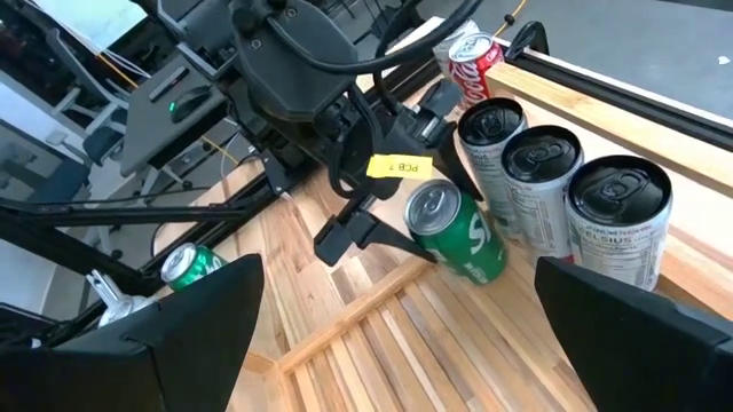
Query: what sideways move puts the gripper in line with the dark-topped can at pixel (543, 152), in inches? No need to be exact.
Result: Right 4 in
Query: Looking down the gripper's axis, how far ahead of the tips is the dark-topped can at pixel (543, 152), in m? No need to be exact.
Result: 0.17 m
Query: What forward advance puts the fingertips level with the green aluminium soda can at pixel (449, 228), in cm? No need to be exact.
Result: 19 cm
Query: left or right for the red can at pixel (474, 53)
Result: Right
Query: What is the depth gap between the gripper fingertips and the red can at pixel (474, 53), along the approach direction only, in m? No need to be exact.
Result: 0.38 m
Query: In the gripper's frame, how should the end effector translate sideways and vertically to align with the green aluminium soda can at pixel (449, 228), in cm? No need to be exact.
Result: Right 5 cm / down 7 cm
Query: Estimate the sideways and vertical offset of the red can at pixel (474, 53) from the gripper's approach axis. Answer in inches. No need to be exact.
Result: Right 4 in / up 3 in
